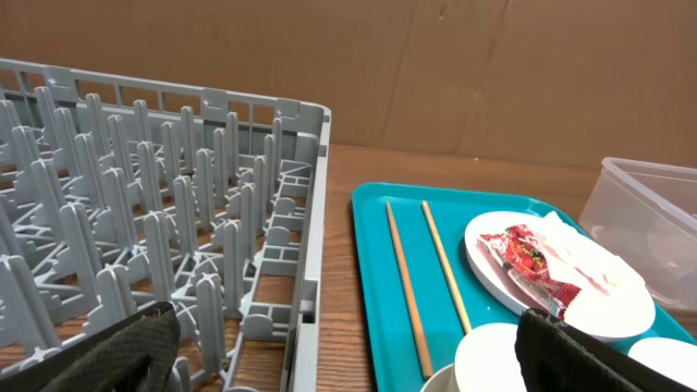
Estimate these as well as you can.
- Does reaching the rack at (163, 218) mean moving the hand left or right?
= left
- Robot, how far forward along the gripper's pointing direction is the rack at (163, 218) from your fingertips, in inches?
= 5.3
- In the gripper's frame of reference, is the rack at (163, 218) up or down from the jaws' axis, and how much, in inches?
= down by 1.7
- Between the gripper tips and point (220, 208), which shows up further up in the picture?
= point (220, 208)
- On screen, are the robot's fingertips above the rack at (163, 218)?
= no
